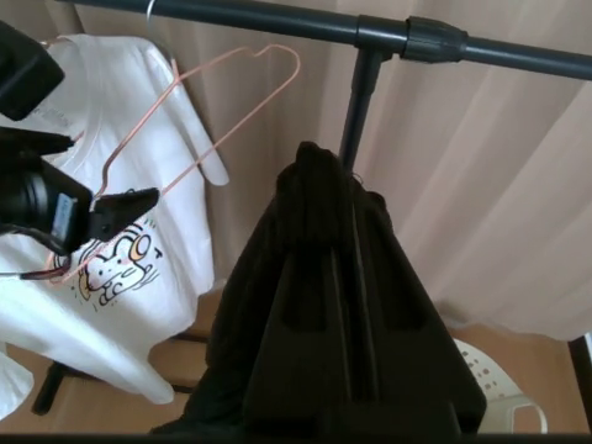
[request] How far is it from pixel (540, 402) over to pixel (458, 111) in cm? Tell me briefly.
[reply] Around 115.7 cm, point to point.
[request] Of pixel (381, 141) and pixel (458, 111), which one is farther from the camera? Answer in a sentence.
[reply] Pixel (381, 141) is more distant.
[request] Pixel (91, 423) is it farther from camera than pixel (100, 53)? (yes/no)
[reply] yes
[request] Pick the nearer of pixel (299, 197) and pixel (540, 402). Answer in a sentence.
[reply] Pixel (299, 197) is closest.
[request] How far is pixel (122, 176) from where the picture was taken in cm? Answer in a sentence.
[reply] The camera is 61.8 cm from pixel (122, 176).
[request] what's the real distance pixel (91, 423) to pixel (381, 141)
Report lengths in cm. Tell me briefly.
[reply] Roughly 113.7 cm in a straight line.
